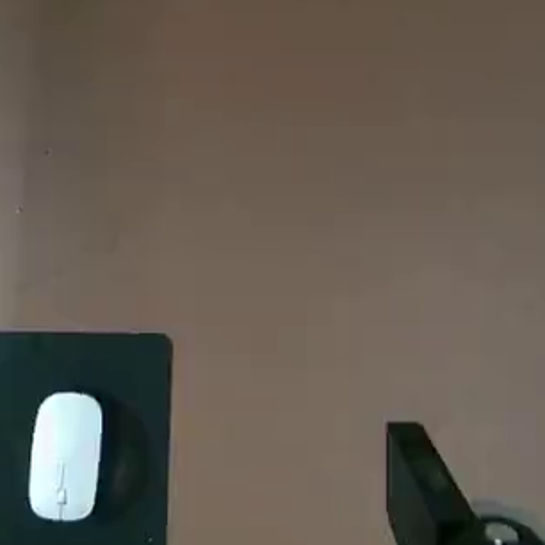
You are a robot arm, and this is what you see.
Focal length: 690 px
Edge to edge, the white mouse spans 2.3 in.
End to end, the white mouse spans about 4.1 in.
Measured from the camera, the white mouse is 23.1 in away.
